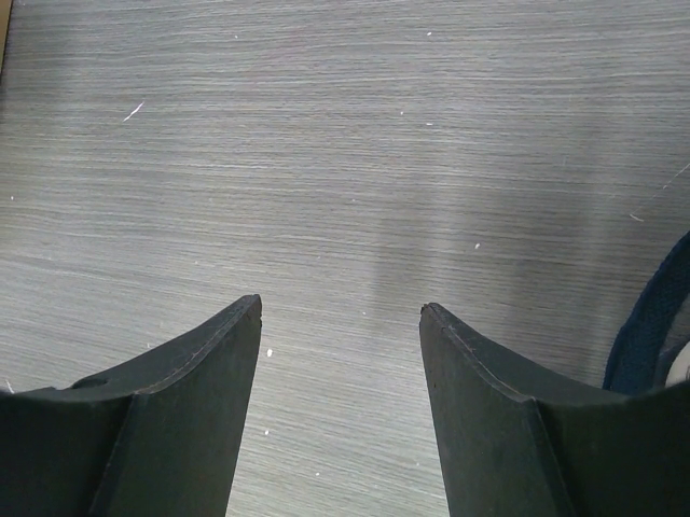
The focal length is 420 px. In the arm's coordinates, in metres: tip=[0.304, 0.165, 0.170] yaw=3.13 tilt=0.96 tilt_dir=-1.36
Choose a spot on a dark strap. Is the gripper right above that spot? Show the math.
Dark strap: pixel (640, 338)
Spot straight below the gripper: (409, 295)
Offset right in the picture ≈ 0.105 m
Offset up in the picture ≈ -0.011 m
Picture right, in the arm's axes = (cos(yaw), sin(yaw)) = (cos(3.13), sin(3.13)) = (-1.000, 0.012)
Picture up, in the arm's axes = (-sin(yaw), cos(yaw)) = (-0.012, -1.000)
Move = offset right * picture right + offset up * picture up = 0.105 * (-1.000, 0.012) + (-0.011) * (-0.012, -1.000) = (-0.105, 0.012) m
Goal = tip + move = (0.304, 0.165) + (-0.105, 0.012) = (0.199, 0.177) m
Length of the move = sqrt((-0.105)^2 + 0.012^2) = 0.106 m
Lined up (within 0.02 m)? 0.106 >= 0.02, so no
